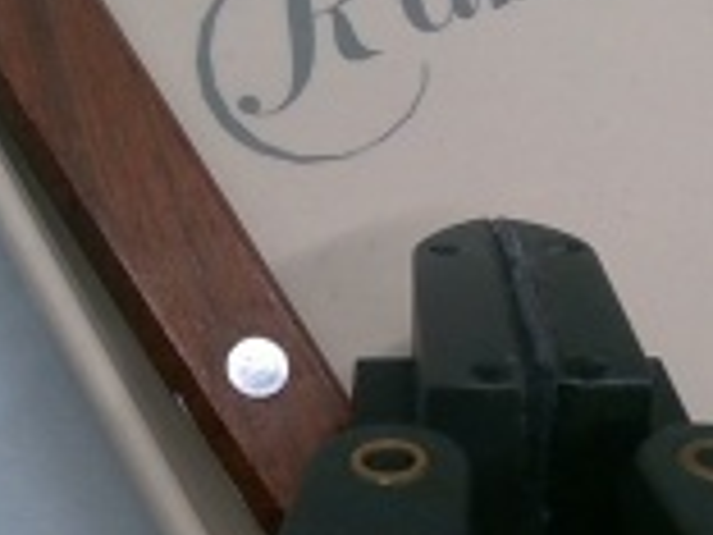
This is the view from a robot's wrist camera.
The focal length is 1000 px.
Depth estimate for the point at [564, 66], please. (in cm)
13.3 cm, roughly.

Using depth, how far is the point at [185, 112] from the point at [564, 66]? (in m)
roughly 0.051 m

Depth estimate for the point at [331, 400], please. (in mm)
I'd estimate 100 mm.

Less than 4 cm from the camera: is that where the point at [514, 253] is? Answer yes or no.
no

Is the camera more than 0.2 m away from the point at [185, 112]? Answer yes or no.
no

